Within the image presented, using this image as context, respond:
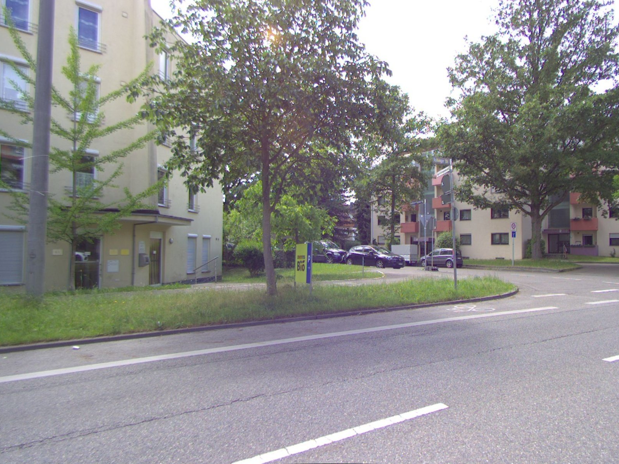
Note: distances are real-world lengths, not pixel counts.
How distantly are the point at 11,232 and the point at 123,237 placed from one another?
3.62 metres

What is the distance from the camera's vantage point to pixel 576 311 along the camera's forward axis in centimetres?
852

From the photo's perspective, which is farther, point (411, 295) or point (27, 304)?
point (411, 295)

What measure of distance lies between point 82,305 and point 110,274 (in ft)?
30.6

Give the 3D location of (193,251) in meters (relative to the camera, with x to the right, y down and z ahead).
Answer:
(-6.46, 1.04, 21.81)

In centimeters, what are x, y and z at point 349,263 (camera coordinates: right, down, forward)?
(239, 179, 2223)

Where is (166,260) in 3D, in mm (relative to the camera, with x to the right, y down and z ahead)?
(-7016, 1373, 19247)

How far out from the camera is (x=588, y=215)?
3722 cm

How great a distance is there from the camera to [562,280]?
15.5 meters

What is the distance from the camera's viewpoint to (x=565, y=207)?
130ft

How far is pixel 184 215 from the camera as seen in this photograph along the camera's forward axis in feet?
68.2

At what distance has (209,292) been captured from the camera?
9582 mm

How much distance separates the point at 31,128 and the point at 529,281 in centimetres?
1690

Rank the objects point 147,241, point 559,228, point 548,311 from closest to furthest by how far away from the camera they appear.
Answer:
point 548,311, point 147,241, point 559,228

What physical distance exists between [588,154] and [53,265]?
31.0 m

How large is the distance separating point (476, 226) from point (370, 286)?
34492mm

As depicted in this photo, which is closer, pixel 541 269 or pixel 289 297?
pixel 289 297

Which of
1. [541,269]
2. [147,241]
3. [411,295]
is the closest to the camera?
[411,295]

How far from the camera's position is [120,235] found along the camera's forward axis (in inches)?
653

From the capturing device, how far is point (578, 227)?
39032mm

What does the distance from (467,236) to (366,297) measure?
36823 mm

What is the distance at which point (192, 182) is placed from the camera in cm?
873

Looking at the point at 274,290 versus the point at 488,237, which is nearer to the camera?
the point at 274,290
